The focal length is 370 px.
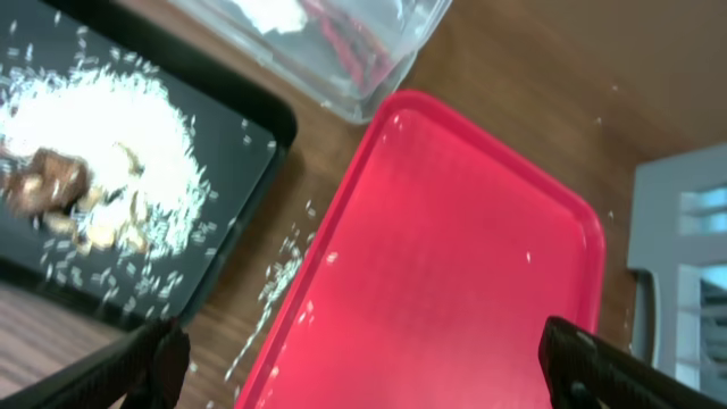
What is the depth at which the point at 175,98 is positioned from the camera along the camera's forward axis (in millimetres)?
289

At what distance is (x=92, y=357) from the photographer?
0.070 m

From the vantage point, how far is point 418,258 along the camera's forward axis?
1.091 ft

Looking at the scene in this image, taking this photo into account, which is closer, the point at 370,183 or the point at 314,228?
the point at 314,228

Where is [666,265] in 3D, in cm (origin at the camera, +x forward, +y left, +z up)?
(40.4, -33.4, -6.6)

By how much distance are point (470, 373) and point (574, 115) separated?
1.176 feet

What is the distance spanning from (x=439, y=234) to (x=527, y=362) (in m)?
0.148

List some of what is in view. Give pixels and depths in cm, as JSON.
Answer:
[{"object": "rice", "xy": [103, 126], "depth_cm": 26.4}]

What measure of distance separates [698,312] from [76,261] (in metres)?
0.535

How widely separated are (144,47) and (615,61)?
1.917 ft

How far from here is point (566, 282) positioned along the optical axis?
0.393 meters

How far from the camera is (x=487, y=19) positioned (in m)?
0.466

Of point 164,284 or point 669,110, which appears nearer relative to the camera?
point 164,284

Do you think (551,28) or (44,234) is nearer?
(44,234)

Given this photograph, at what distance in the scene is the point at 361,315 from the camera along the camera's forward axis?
0.299 m

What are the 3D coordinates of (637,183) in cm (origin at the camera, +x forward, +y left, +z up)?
(48.2, -36.1, 2.9)

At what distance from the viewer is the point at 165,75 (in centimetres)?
29.1

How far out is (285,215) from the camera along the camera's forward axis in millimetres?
300
